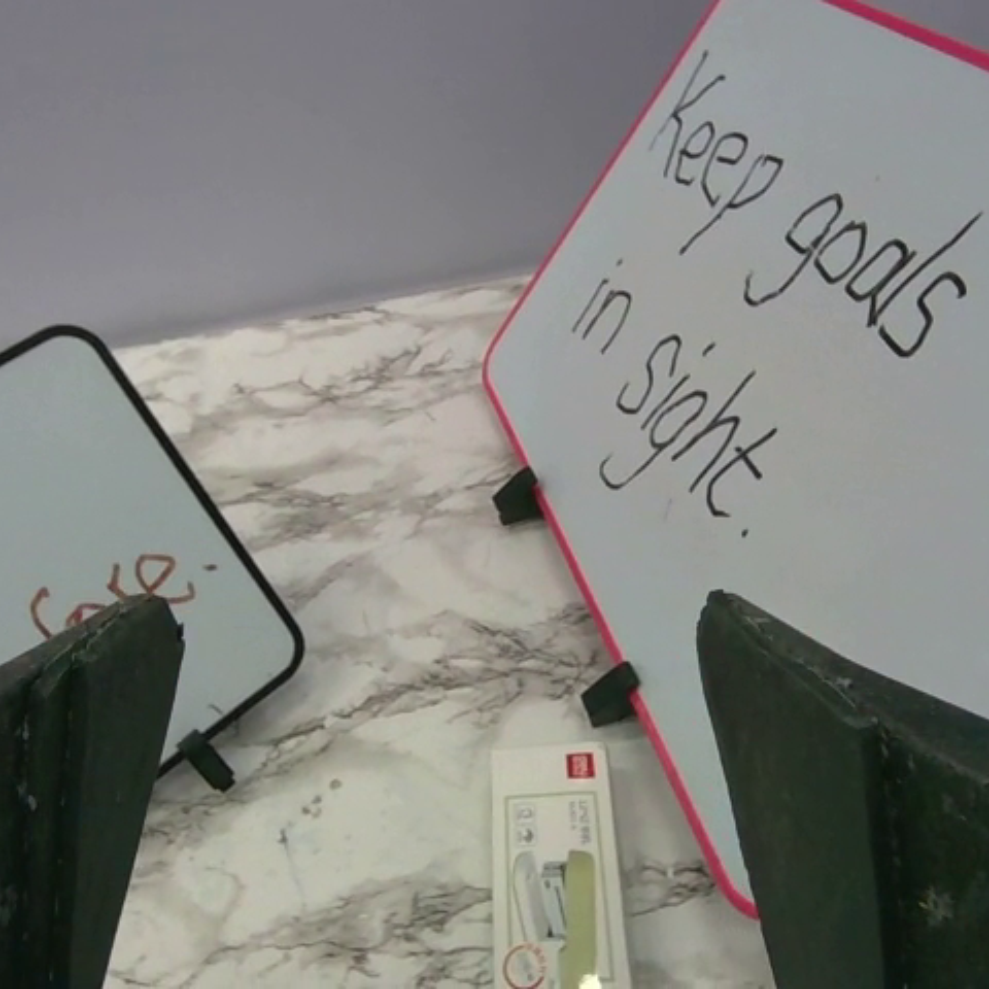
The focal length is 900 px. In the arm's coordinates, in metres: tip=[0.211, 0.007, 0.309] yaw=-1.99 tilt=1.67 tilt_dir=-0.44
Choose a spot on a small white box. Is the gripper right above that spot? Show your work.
Small white box: at (555, 849)
Going straight down, the gripper lands: below the picture
Gap right in the picture ~ 0.002 m
Gap up in the picture ~ 0.074 m
Picture right, in the arm's axes = (cos(yaw), sin(yaw)) = (cos(-1.99), sin(-1.99)) = (-0.407, -0.913)
Picture up, in the arm's axes = (-sin(yaw), cos(yaw)) = (0.913, -0.407)
Move = gap right * picture right + gap up * picture up = 0.002 * (-0.407, -0.913) + 0.074 * (0.913, -0.407) = (0.067, -0.032) m
Goal = tip + move = (0.211, 0.007) + (0.067, -0.032) = (0.278, -0.025) m
Length of the move = sqrt(0.067**2 + (-0.032)**2) = 0.074 m
Lined up (within 0.02 m)? 0.074 >= 0.02, so no
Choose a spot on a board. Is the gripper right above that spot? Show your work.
Board: at (913, 349)
Going straight down, the gripper lands: below the picture
Gap right in the picture ~ 0.164 m
Gap up in the picture ~ 0.195 m
Picture right, in the arm's axes = (cos(yaw), sin(yaw)) = (cos(-1.99), sin(-1.99)) = (-0.407, -0.913)
Picture up, in the arm's axes = (-sin(yaw), cos(yaw)) = (0.913, -0.407)
Move = gap right * picture right + gap up * picture up = 0.164 * (-0.407, -0.913) + 0.195 * (0.913, -0.407) = (0.111, -0.229) m
Goal = tip + move = (0.211, 0.007) + (0.111, -0.229) = (0.322, -0.222) m
Length of the move = sqrt(0.111**2 + (-0.229)**2) = 0.254 m
Lined up (within 0.02 m)? 0.254 >= 0.02, so no
